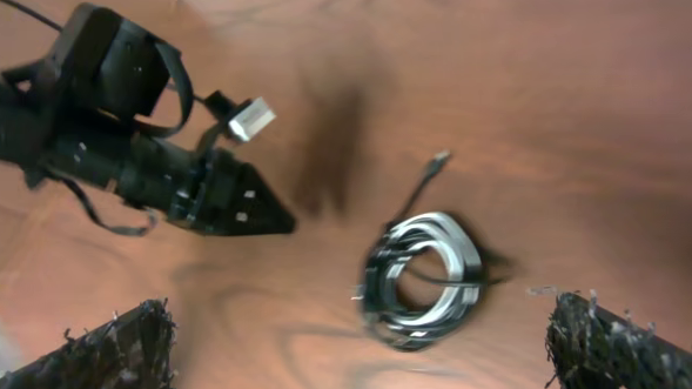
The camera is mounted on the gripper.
Of the spot at (679, 203) and the spot at (606, 100), the more distant from the viewpoint is the spot at (606, 100).
A straight line from the spot at (679, 203) to the spot at (188, 261) would be 526 millimetres long.
Relative to the spot at (114, 32), the spot at (250, 317) is further back by 170 millimetres.
The spot at (638, 252) has a depth from the camera of 281 millimetres.
The camera is separated from the spot at (52, 108) by 243 millimetres.
The spot at (188, 261) sits 515 millimetres from the camera.
Taking depth into account, the spot at (638, 252) and the spot at (250, 317) are 371 millimetres apart.
